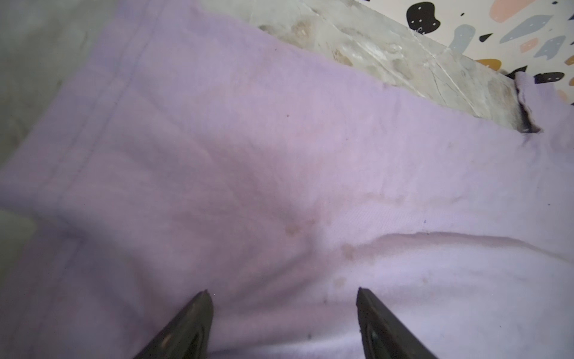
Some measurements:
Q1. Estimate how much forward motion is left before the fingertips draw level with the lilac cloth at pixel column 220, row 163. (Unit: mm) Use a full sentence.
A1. Projected onto the approach axis, the distance from the fingertips to the lilac cloth comes to 47 mm.

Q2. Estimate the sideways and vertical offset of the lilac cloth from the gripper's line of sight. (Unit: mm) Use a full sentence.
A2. For the TCP to aim directly at the lilac cloth, the required in-plane correction is 35 mm to the left and 48 mm up.

